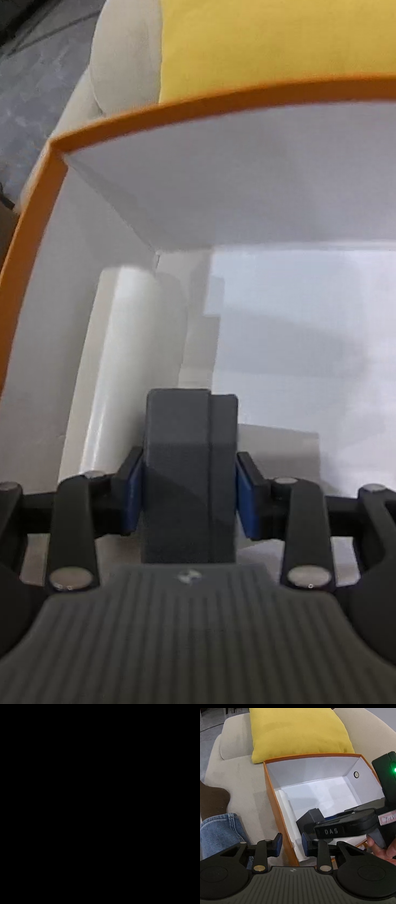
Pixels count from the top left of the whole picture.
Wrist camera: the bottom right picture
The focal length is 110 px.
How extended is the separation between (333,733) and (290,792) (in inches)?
11.92

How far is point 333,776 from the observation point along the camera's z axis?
0.366 m

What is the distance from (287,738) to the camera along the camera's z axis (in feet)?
1.046

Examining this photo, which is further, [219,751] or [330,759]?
[219,751]

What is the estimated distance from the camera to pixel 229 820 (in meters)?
0.226

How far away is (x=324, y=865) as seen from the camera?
6.3 centimetres

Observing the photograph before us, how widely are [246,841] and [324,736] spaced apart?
0.421 meters

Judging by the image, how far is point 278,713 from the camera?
11.75 inches

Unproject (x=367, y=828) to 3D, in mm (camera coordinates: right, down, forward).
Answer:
(73, 22, 100)

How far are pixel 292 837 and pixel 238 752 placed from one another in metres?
0.412

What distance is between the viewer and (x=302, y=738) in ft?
1.083

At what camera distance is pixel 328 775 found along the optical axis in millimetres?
353

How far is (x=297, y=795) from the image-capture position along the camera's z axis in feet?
1.048

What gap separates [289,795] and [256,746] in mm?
204

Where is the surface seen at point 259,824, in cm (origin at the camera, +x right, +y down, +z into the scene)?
(-9.7, 4.7, 27.2)

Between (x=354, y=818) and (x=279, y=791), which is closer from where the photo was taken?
(x=354, y=818)

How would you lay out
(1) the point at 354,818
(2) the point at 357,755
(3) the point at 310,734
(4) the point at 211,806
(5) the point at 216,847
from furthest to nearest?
(3) the point at 310,734, (2) the point at 357,755, (4) the point at 211,806, (5) the point at 216,847, (1) the point at 354,818

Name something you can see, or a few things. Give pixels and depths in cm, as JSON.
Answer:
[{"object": "brown sock", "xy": [208, 798], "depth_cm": 23.4}, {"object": "yellow cushion", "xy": [300, 733], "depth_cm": 32.5}, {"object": "beige sofa", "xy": [236, 780], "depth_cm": 32.0}, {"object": "orange box", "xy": [277, 804], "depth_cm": 17.9}]
